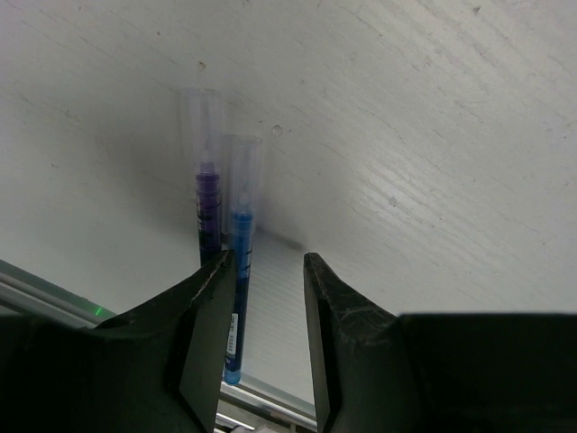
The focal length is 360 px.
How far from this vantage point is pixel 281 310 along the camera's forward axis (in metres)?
0.18

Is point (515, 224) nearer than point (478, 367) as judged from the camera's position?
No

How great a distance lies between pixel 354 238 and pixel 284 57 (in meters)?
0.08

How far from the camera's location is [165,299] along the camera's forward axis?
0.304ft

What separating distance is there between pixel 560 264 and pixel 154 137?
0.18 m

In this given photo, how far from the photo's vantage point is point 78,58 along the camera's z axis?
125 mm

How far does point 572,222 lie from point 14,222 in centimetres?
24.3

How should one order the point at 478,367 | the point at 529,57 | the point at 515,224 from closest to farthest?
the point at 478,367
the point at 529,57
the point at 515,224

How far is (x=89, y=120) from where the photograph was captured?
0.14 metres

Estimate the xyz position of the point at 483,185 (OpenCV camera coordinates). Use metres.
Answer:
(0.078, -0.013, 0.135)

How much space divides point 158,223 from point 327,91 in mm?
91

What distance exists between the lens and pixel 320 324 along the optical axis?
91mm

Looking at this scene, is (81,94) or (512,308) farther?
(512,308)

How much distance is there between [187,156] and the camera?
139mm

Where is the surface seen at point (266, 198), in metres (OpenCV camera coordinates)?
(-0.006, -0.009, 0.146)

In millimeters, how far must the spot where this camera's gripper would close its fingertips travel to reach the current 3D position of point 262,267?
16

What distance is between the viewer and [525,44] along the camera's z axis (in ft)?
0.36

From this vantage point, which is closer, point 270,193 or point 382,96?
point 382,96

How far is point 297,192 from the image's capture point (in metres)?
0.14

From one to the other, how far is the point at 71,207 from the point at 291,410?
7.12 inches

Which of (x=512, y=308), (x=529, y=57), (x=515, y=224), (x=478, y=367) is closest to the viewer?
(x=478, y=367)

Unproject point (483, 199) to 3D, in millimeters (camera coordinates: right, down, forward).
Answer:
(79, -8, 138)

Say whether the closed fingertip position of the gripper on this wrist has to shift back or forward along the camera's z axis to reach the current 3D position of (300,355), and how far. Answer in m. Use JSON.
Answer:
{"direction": "forward", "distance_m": 0.043}

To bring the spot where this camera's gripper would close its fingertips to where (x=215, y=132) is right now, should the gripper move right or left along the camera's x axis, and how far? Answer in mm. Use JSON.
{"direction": "left", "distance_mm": 20}

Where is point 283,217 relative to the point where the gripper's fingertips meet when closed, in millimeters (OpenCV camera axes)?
(6, -18, 1)

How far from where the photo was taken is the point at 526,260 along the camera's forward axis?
5.90 inches

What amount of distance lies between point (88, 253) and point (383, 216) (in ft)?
0.45
